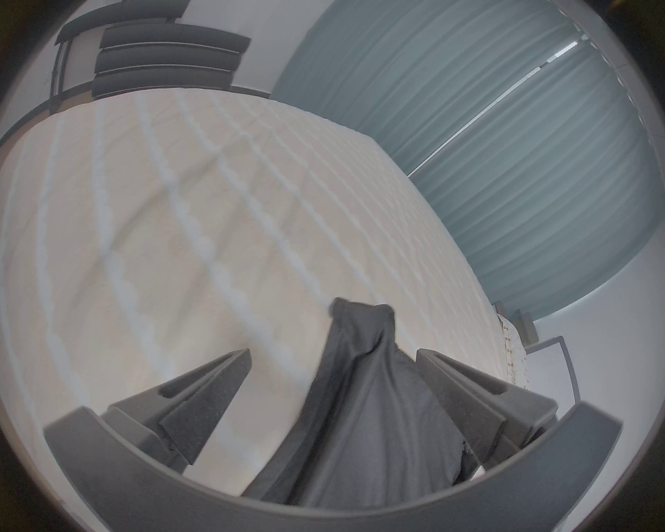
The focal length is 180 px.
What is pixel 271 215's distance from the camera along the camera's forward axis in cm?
19.9

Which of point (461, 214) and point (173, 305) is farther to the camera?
point (461, 214)

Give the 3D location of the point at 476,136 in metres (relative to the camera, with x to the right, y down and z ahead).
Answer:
(0.948, -0.843, 0.810)

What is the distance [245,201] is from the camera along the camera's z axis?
0.185 m

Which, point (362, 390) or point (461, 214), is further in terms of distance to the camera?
point (461, 214)

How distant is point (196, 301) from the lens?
116 millimetres

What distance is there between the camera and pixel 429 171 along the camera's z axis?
109.6cm

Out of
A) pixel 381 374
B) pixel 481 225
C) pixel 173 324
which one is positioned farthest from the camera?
pixel 481 225

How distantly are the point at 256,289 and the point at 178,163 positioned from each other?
0.579ft

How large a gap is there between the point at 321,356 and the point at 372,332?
0.062 m

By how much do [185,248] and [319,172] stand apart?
10.64 inches

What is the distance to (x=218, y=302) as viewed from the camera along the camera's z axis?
126 millimetres

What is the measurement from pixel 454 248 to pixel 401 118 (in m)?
0.997

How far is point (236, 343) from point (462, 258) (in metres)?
1.077

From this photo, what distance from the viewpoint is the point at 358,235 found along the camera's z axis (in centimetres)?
28.6

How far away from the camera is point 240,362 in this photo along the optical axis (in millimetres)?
83

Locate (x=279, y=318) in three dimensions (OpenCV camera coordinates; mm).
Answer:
(-46, 46, 151)

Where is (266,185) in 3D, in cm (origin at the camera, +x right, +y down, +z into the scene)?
(-8.6, -10.6, 21.8)

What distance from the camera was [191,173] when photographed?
0.510 feet

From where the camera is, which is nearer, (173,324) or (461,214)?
(173,324)

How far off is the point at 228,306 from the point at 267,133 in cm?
32.5

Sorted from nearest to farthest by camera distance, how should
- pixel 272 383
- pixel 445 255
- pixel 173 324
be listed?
1. pixel 173 324
2. pixel 272 383
3. pixel 445 255

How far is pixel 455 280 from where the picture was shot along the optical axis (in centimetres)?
54.4
